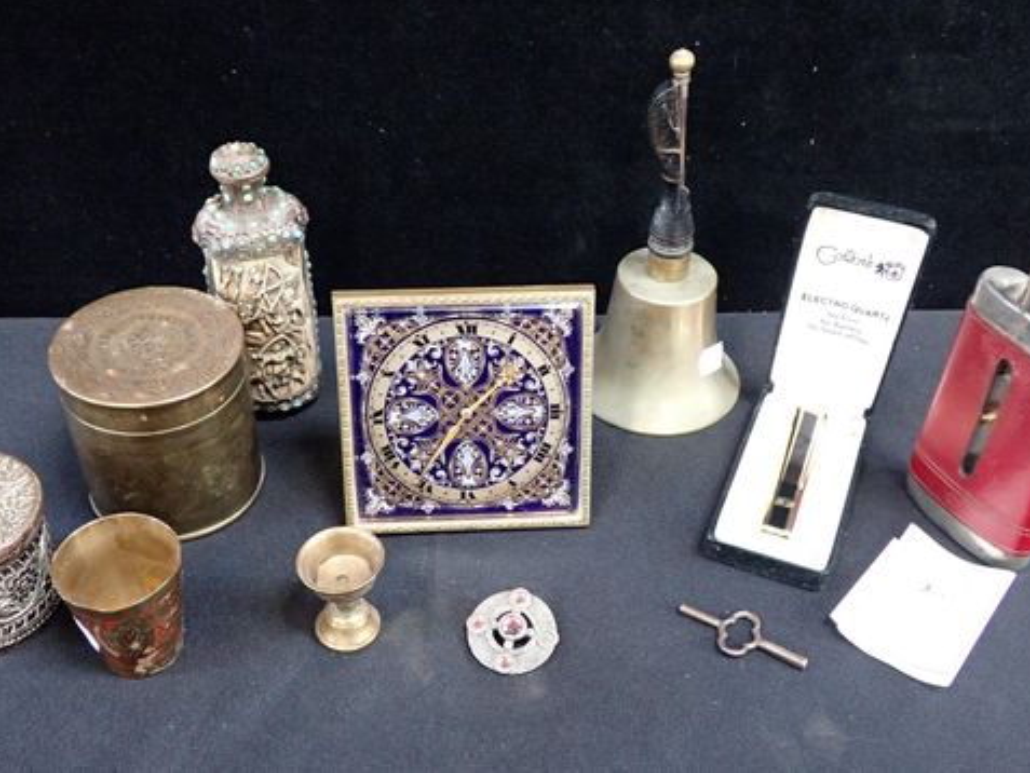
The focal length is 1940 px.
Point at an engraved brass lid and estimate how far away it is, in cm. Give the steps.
Pixel: (145, 348)
Endpoints: (50, 363), (242, 333)
Size in pixels = √((242 − 50)² + (363 − 333)²) = 194 px
Actual size ≈ 9.4 cm
Distance from the camera = focal length × actual size ÷ size in pixels = 1940 × 9.4 ÷ 194 = 94.0 cm
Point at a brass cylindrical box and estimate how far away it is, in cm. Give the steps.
Pixel: (160, 407)
Endpoints: (117, 294), (208, 532)
Size in pixels = √((208 − 117)² + (532 − 294)²) = 255 px
Actual size ≈ 12.3 cm
Distance from the camera = focal length × actual size ÷ size in pixels = 1940 × 12.3 ÷ 255 = 93.6 cm
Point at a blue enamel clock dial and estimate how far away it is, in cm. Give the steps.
Pixel: (465, 409)
Endpoints: (353, 415), (579, 404)
Size in pixels = √((579 − 353)² + (415 − 404)²) = 226 px
Actual size ≈ 11.2 cm
Distance from the camera = focal length × actual size ÷ size in pixels = 1940 × 11.2 ÷ 226 = 96.1 cm
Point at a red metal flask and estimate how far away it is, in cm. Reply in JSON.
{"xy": [1020, 402], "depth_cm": 91.5}
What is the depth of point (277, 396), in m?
1.04
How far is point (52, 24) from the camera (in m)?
1.02
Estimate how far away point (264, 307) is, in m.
0.99
